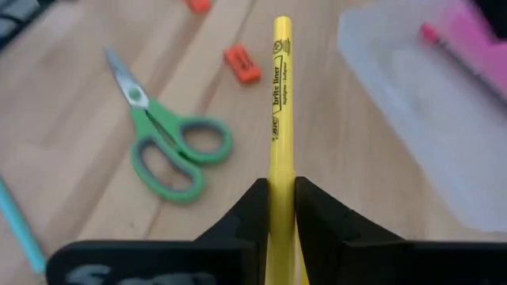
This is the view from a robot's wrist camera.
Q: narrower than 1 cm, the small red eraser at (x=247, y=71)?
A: no
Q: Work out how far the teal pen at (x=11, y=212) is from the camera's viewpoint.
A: 17.9 cm
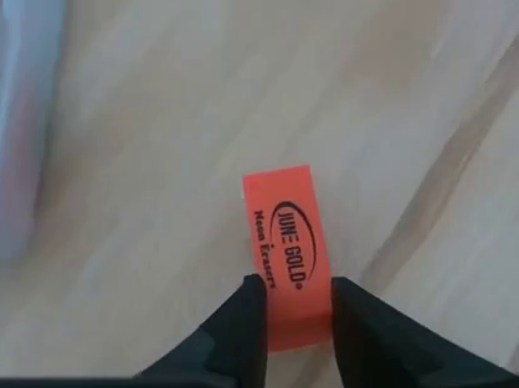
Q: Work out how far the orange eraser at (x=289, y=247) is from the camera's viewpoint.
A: 10.8 cm
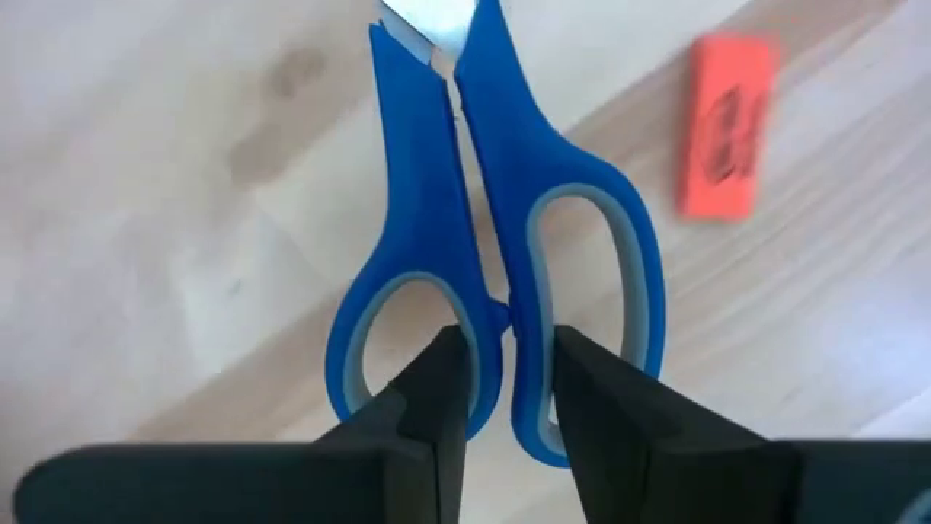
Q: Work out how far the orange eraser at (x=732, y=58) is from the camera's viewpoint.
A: 13.3 cm
